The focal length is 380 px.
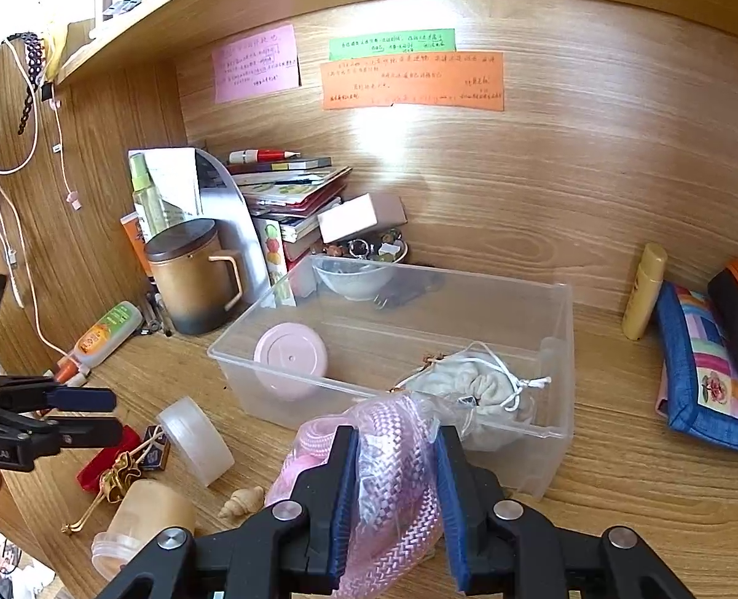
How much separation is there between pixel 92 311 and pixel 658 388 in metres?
0.691

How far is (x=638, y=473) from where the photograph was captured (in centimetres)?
21.3

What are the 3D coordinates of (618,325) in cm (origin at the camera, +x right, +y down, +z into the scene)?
(28.0, 2.2, 36.2)

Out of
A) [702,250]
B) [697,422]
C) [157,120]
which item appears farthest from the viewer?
[157,120]

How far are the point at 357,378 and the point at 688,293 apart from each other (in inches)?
13.65

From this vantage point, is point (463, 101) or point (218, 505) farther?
point (463, 101)

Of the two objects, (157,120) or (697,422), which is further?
(157,120)

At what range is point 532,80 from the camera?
1.006 ft

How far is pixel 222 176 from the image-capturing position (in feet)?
1.175

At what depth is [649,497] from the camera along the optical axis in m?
0.193

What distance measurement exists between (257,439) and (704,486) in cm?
37.5

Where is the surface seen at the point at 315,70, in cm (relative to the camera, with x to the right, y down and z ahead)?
(-6.8, -28.0, 39.9)

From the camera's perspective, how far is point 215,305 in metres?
0.414

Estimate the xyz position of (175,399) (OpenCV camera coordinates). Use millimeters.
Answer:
(-196, 94, 337)

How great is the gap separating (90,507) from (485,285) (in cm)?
40.3

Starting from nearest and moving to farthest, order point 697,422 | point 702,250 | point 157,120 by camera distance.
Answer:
1. point 697,422
2. point 702,250
3. point 157,120

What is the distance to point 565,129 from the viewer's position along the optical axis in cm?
31.7

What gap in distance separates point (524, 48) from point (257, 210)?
1.059ft

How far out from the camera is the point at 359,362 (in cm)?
35.8

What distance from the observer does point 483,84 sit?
332mm

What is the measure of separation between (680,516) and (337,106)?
526 millimetres

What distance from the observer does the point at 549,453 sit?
18.5cm

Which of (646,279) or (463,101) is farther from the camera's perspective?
(463,101)
